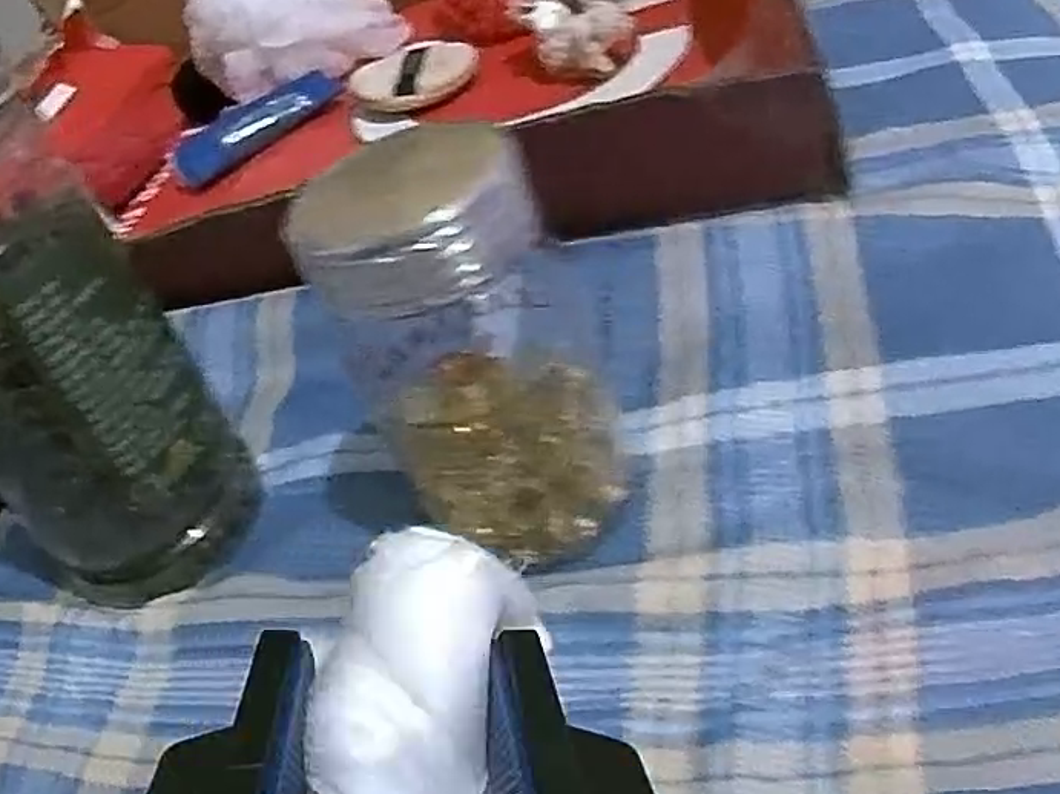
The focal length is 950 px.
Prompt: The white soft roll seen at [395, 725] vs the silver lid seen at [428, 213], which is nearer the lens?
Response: The white soft roll.

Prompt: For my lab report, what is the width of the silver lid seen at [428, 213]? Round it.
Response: 4 cm.

